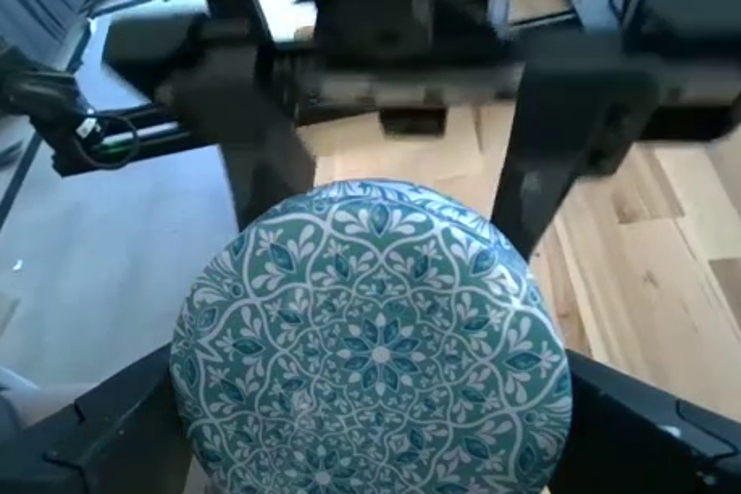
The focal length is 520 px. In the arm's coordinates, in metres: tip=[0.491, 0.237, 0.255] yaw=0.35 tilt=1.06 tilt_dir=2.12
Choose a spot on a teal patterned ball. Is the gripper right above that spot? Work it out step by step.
Teal patterned ball: at (375, 362)
Going straight down, the gripper lands at: (366, 352)
Gap right in the image ≈ 0.007 m
Gap up in the image ≈ -0.018 m
Image right, in the arm's axes = (cos(yaw), sin(yaw)) = (cos(0.35), sin(0.35)) = (0.939, 0.343)
Image up, in the arm's axes = (-sin(yaw), cos(yaw)) = (-0.343, 0.939)
Move = gap right · image right + gap up · image up = 0.007 · (0.939, 0.343) + (-0.018) · (-0.343, 0.939) = (0.013, -0.015) m
New position = tip + move = (0.491, 0.237) + (0.013, -0.015) = (0.504, 0.222) m
Distance to move = √(0.013² + (-0.015)²) = 0.01985 m
Lined up (within 0.02 m)? 0.01985 < 0.02, so yes
